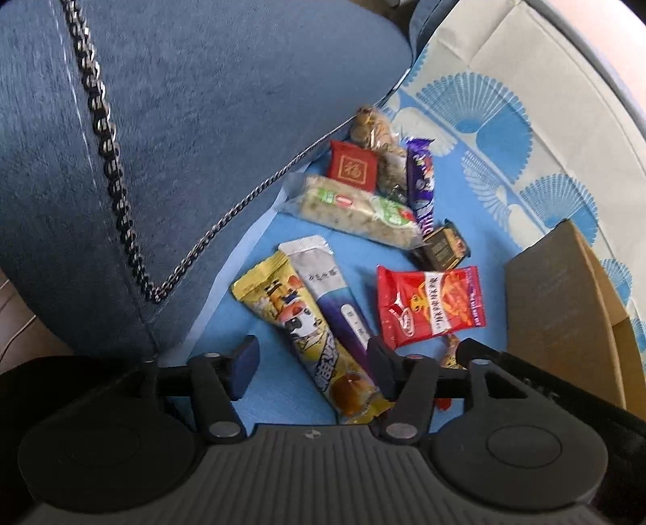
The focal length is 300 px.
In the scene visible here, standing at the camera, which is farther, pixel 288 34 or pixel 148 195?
pixel 288 34

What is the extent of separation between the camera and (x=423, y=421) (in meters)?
0.06

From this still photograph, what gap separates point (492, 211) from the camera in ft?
1.58

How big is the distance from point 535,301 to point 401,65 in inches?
15.77

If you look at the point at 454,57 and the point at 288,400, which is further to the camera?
the point at 454,57

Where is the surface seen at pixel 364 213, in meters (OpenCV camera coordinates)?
(0.040, -0.046, 0.243)

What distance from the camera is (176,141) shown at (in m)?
0.08

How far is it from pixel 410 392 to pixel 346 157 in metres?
0.26

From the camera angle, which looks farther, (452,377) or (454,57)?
(454,57)

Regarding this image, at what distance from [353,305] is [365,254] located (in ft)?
0.22

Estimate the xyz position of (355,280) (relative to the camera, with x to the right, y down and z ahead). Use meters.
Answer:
(0.031, 0.009, 0.236)

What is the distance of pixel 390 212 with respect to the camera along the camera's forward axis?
0.834ft

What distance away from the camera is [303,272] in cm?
20.9

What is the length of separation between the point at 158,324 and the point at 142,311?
0.02m

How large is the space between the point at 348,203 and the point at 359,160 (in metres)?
0.08

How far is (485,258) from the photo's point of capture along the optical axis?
36.9cm

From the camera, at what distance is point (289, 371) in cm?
17.3

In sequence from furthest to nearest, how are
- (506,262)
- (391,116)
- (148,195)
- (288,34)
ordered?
(391,116) → (506,262) → (288,34) → (148,195)

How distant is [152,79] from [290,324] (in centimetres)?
13.5

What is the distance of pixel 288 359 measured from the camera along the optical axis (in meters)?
0.18

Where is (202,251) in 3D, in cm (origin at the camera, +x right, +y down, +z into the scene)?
(-5.9, -1.0, 15.0)

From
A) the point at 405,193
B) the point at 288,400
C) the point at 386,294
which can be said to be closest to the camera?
the point at 288,400

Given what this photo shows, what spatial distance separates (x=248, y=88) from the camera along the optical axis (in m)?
0.10
